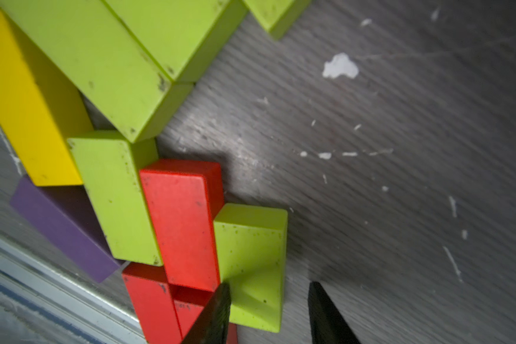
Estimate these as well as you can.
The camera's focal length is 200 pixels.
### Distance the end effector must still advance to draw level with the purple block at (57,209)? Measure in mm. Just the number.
15

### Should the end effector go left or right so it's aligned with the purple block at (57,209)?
left

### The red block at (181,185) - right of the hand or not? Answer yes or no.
no

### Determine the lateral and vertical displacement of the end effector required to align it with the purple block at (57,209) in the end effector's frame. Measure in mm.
left 104 / up 33

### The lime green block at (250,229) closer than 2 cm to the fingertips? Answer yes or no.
no

